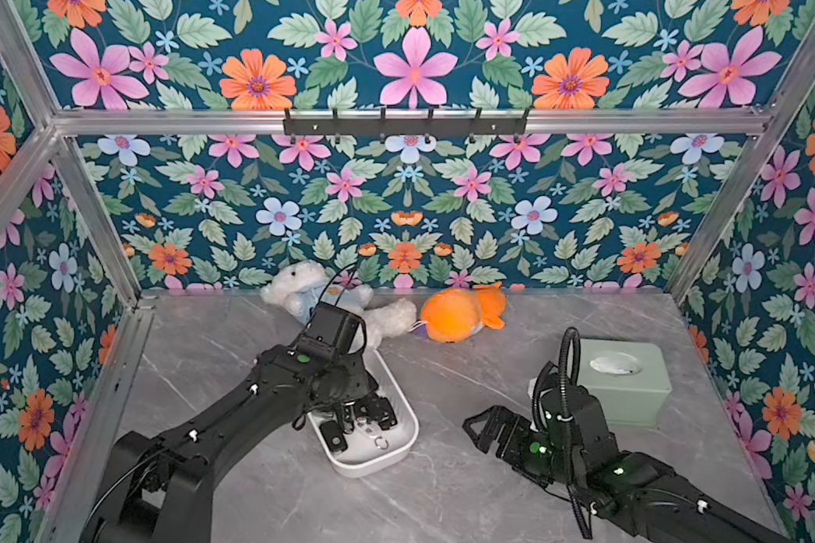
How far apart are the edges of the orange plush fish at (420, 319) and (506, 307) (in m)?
0.183
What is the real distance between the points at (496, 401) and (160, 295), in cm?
75.5
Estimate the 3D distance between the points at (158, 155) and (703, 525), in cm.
97.6
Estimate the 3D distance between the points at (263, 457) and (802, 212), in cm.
96.3
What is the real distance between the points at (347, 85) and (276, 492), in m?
0.673
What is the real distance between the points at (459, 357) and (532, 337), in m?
0.158
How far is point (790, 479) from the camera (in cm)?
94.4
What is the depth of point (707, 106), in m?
0.944
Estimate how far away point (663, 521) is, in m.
0.561
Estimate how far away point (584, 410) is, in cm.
64.3
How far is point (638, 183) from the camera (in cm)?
106.2
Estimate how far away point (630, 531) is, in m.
0.605
